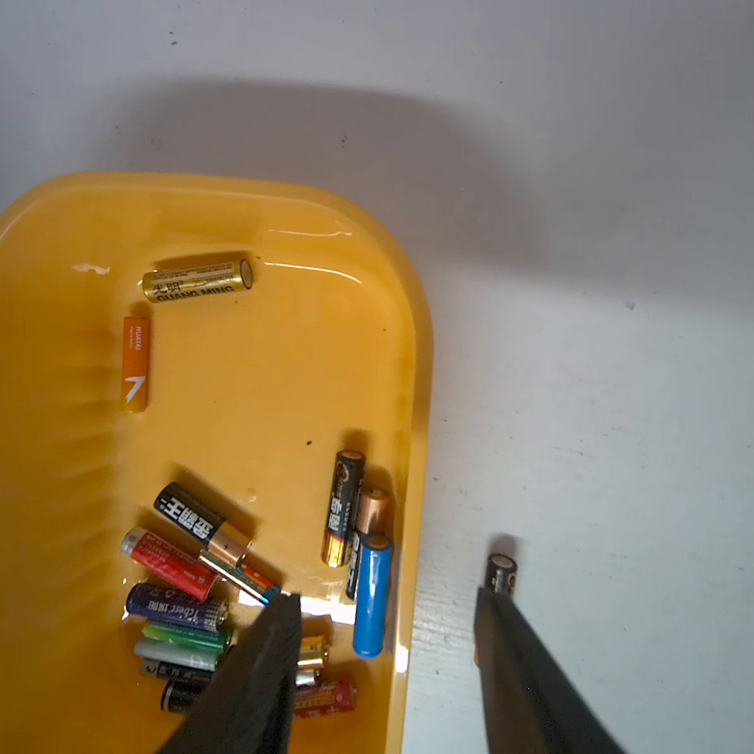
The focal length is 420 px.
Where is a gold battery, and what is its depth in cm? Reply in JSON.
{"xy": [222, 276], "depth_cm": 18.9}
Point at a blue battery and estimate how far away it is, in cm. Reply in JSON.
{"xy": [377, 545], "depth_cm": 18.5}
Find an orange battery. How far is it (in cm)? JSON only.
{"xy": [134, 383], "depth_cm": 20.1}
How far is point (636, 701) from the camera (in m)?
0.204
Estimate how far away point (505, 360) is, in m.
0.196
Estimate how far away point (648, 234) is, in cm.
18.7
